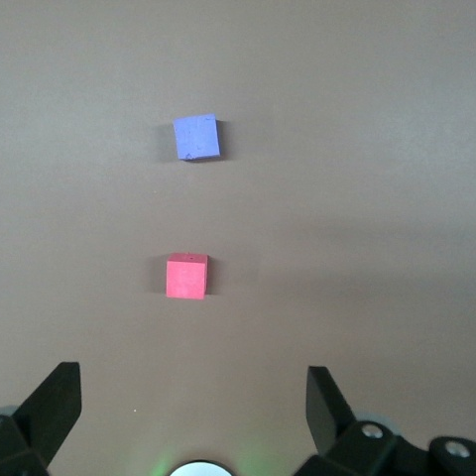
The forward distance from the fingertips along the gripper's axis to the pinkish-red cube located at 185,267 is 437 millimetres.
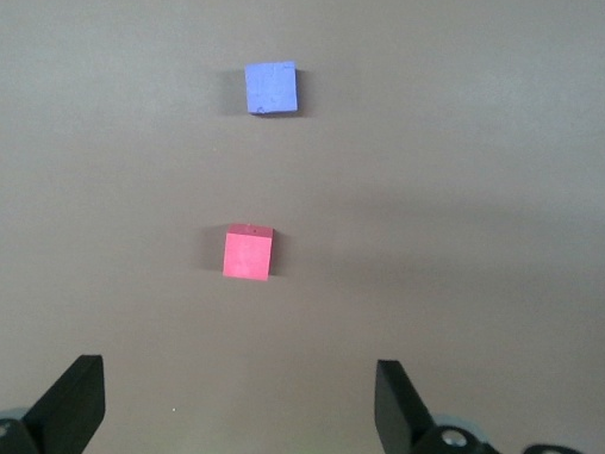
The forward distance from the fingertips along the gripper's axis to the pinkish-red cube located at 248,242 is 442 millimetres.
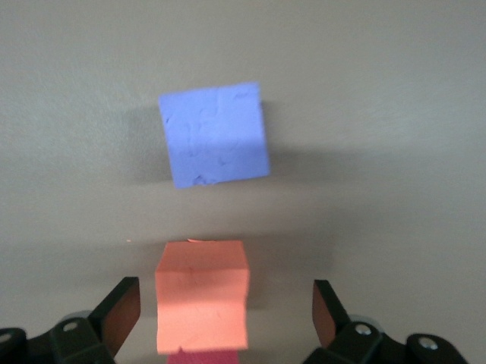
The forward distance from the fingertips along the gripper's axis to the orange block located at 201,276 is 33 millimetres.
